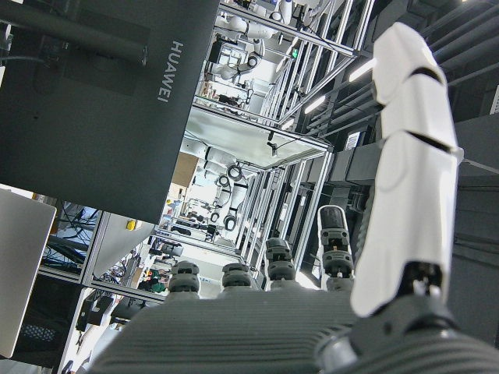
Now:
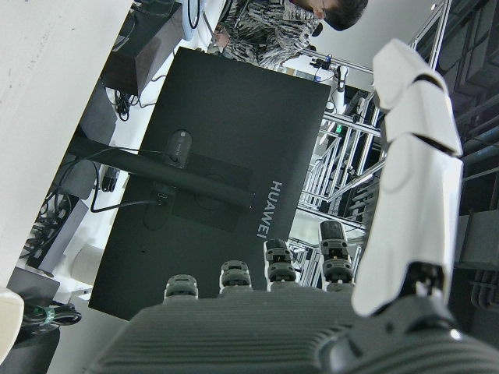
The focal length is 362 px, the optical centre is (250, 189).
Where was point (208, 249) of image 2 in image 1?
[107, 114]
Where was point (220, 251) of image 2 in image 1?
[119, 115]
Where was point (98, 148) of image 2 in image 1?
out of view
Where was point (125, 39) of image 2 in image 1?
out of view
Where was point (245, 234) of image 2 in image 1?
[145, 98]
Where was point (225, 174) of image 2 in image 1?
[121, 34]
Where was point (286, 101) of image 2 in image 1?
out of view
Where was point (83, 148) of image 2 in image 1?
out of view
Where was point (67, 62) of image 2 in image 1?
out of view
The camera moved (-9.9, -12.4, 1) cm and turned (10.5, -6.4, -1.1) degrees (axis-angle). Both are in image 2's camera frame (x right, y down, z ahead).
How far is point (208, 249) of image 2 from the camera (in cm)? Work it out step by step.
In image 1: (107, 114)
Lens distortion: small
Corrected for the turn = (107, 114) rotated by (-10.5, 6.4, 1.1) degrees = (155, 181)
Shift in y = 181 − 249 = -68 px
Pixels from centre = 181 − 189 = -8 px
Depth = (focal length × move down − pixels from centre × move ahead) ÷ shift = (362 × (-12.4) − (-8) × 1) ÷ (-68) = (-4488.8 − (-8)) ÷ (-68) = -4480.8 ÷ (-68) = 65.9 cm
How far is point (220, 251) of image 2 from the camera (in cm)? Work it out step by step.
In image 1: (119, 115)
Lens distortion: small
Corrected for the turn = (119, 115) rotated by (-10.5, 6.4, 1.1) degrees = (166, 182)
Shift in y = 182 − 251 = -69 px
Pixels from centre = 182 − 189 = -7 px
Depth = (focal length × move down − pixels from centre × move ahead) ÷ shift = (362 × (-12.4) − (-7) × 1) ÷ (-69) = (-4488.8 − (-7)) ÷ (-69) = -4481.8 ÷ (-69) = 65.0 cm
